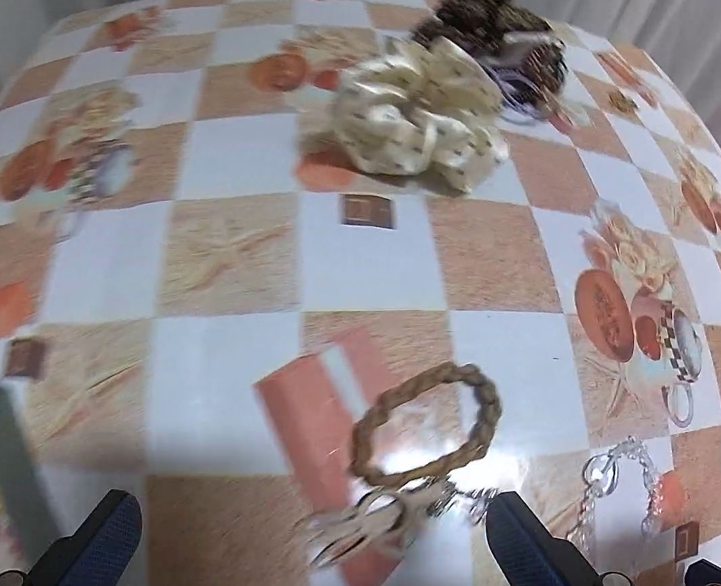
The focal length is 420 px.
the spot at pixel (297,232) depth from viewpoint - 19 cm
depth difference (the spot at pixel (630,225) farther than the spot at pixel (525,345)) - 5 cm
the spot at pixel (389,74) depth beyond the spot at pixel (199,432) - 4 cm
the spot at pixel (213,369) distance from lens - 16 cm
